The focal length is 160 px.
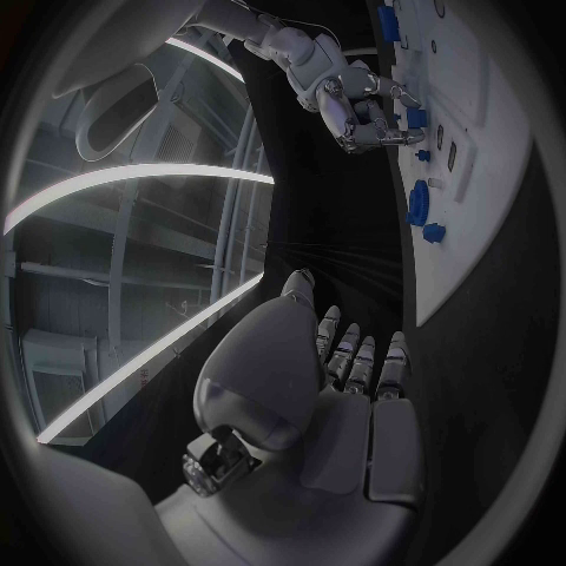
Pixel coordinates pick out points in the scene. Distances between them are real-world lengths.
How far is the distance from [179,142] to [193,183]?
1.829ft

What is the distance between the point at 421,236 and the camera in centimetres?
17.1

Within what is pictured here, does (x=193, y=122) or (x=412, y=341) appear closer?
(x=412, y=341)

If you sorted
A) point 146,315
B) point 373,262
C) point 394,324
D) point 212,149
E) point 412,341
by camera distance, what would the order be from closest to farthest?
point 412,341 < point 394,324 < point 373,262 < point 146,315 < point 212,149

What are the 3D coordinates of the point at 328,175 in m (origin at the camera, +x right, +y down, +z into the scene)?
(0.386, -0.788, 1.313)

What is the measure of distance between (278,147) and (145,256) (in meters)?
1.821

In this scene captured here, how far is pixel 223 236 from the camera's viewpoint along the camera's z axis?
229.3 centimetres

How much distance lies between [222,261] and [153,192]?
4.104 feet

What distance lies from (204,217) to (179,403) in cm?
219.3

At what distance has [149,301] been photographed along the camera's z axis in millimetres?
1690

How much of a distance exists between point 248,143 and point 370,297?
2842mm

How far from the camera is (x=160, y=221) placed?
164.7cm

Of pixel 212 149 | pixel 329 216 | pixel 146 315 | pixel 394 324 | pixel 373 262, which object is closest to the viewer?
pixel 394 324

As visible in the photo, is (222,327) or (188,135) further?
(188,135)

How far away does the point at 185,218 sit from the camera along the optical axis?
6.425 feet

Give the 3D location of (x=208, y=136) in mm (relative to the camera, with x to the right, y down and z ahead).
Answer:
(-1275, -1944, 2059)

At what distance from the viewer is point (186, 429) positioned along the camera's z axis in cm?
51.0

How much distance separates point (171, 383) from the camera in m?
0.669

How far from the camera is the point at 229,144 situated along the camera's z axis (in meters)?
2.439

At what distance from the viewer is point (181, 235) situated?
1797 millimetres

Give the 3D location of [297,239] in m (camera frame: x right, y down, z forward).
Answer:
(0.104, -0.302, 1.372)

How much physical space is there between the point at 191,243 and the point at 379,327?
2.206 meters

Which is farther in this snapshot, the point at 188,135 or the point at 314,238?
the point at 188,135
